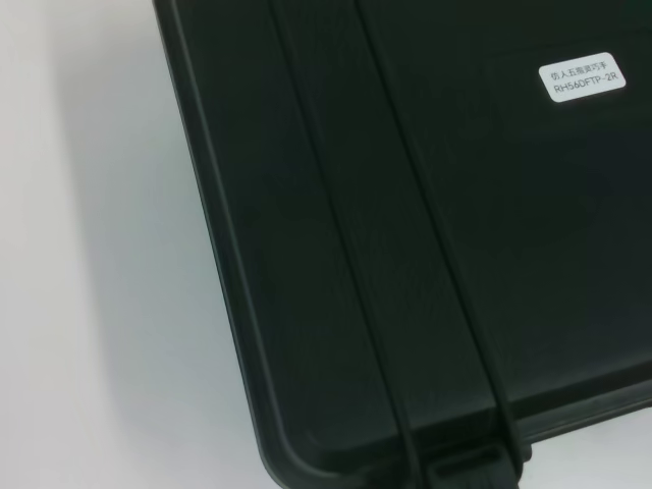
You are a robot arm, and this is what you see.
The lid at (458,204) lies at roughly 0.191 m from the camera.
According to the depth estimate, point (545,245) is 0.189 m from the camera.
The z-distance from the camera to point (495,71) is 0.210 m.
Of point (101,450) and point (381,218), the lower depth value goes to point (381,218).
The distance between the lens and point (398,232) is 0.185 m.
